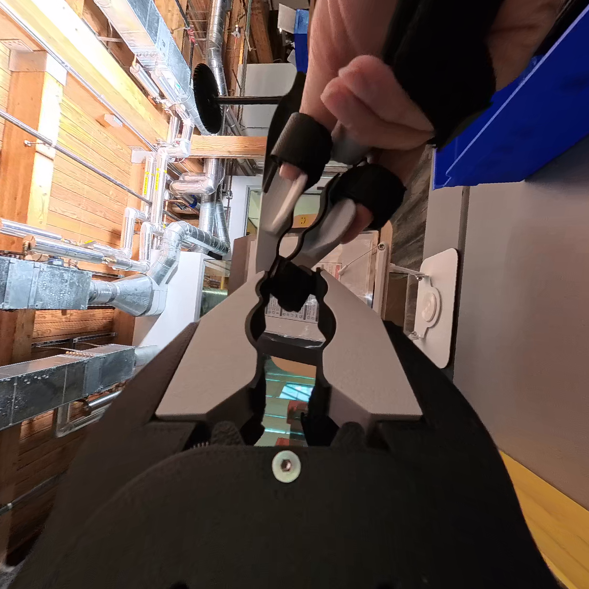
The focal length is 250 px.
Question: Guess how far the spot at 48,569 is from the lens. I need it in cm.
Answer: 4.1 centimetres.

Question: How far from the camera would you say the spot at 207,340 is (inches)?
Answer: 3.4 inches.

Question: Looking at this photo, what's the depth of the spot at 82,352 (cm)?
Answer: 213.4 centimetres.

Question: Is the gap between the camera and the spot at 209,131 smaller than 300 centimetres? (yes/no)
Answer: Yes.

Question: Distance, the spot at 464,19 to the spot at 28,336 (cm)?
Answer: 280.3 centimetres.

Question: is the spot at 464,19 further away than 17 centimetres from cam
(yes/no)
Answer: No.

